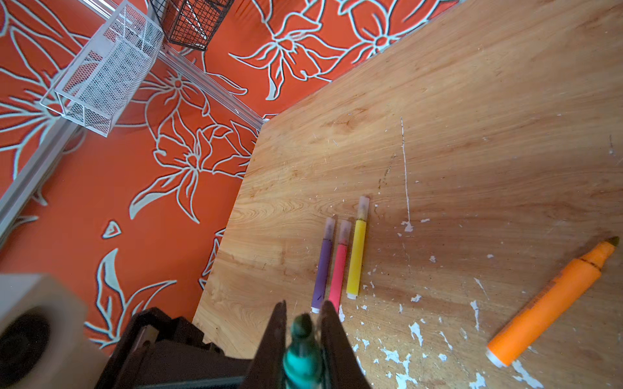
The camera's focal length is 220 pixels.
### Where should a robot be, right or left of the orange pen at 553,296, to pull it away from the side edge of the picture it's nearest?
Left

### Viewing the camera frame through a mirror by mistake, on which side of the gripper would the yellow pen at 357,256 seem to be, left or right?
Left

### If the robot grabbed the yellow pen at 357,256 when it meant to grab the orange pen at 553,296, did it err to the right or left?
Left

